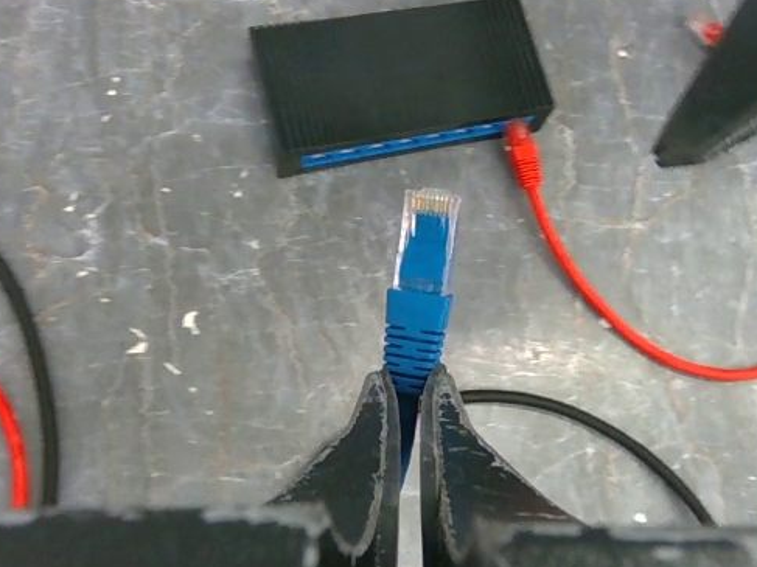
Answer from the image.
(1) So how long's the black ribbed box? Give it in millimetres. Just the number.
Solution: 137
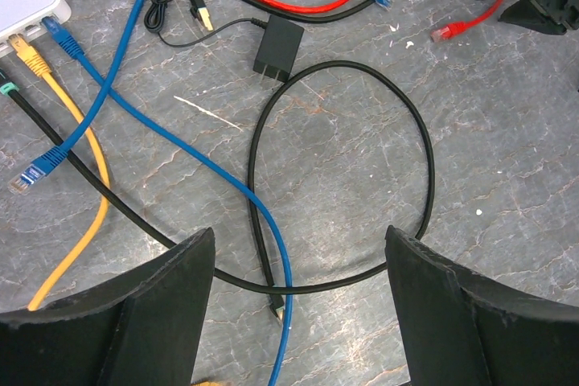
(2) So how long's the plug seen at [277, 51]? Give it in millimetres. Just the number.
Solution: 54
